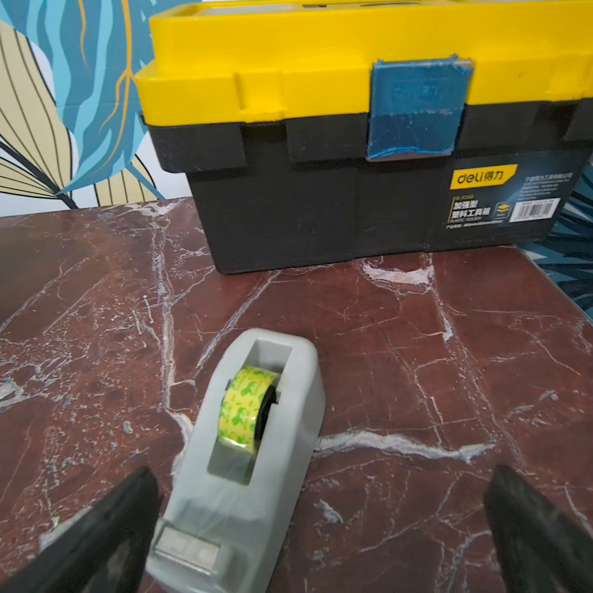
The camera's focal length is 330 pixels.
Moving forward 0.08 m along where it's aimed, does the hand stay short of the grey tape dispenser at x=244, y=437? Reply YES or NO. NO
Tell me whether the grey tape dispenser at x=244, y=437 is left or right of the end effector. Left, judging by the image.
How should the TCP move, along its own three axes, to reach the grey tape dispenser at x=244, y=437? You'd move 0.036 m to the left, 0.036 m down and 0.046 m forward.
